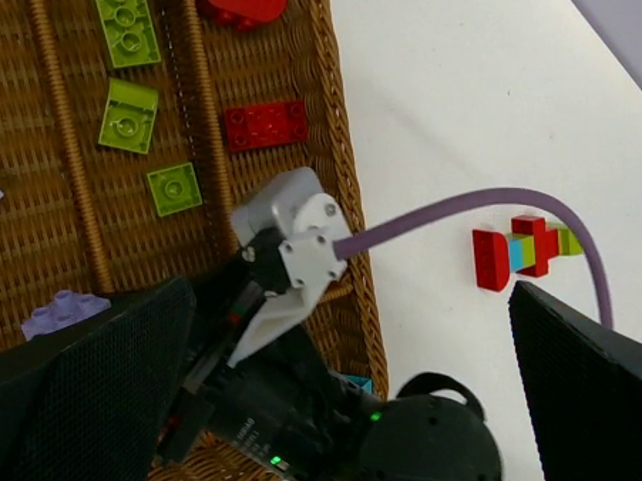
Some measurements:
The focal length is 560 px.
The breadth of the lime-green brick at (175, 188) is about 32 mm.
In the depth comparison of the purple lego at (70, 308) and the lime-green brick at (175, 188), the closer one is the purple lego.
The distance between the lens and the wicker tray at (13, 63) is 353 mm.
